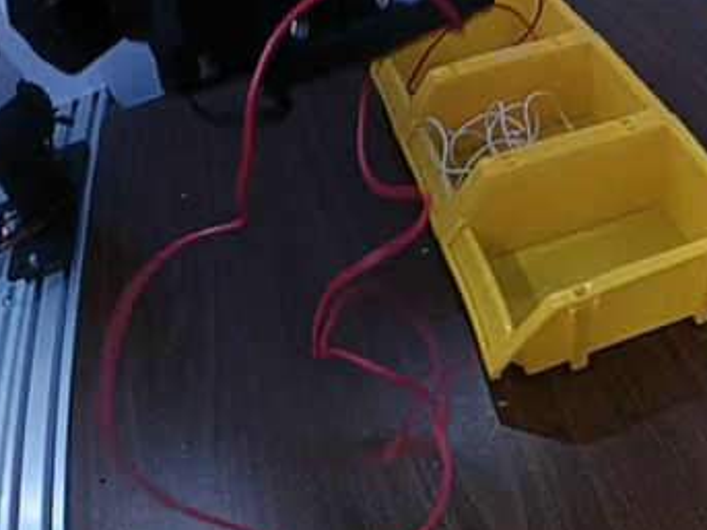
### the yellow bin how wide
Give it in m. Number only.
0.185

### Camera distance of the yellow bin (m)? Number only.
0.485

